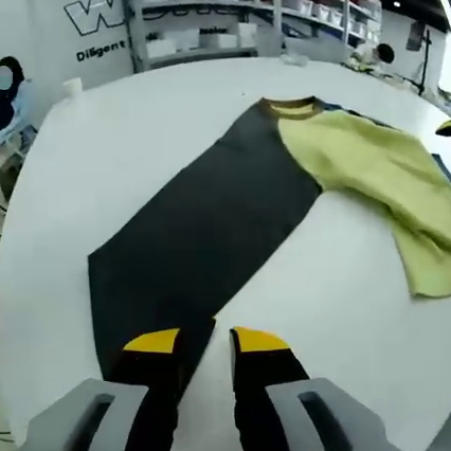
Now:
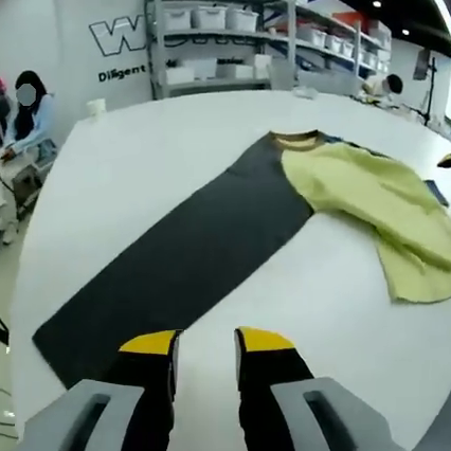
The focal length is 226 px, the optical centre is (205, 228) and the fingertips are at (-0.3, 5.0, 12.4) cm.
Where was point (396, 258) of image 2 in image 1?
[412, 244]
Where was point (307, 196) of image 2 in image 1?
[313, 171]
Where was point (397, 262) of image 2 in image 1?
[413, 247]
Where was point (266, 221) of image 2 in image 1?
[269, 200]
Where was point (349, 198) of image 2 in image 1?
[361, 174]
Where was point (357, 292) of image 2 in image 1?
[374, 286]
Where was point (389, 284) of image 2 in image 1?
[407, 275]
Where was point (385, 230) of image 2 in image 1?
[399, 211]
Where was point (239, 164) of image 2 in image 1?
[231, 135]
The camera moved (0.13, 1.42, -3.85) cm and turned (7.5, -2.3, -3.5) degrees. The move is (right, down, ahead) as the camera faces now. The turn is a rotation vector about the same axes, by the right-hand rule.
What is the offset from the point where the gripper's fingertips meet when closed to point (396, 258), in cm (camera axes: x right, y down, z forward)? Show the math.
Match in image 1: (412, 244)
Lens distortion: too large to triangulate
Depth ≈ 18.2 cm
Right of the camera ≈ 21.2 cm
Down from the camera ≈ 3.4 cm
From the fingertips = (right, down, depth) - fingertips = (21.2, 3.4, 18.2) - (-0.3, 5.0, 12.4) = (21.5, -1.6, 5.8) cm
Between the fingers? no
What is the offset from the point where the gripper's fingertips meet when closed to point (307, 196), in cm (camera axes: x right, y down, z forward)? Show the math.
Match in image 1: (313, 171)
Lens distortion: too large to triangulate
Depth ≈ 25.9 cm
Right of the camera ≈ 12.7 cm
Down from the camera ≈ -4.0 cm
From the fingertips = (right, down, depth) - fingertips = (12.7, -4.0, 25.9) - (-0.3, 5.0, 12.4) = (13.0, -9.0, 13.5) cm
Between the fingers? no
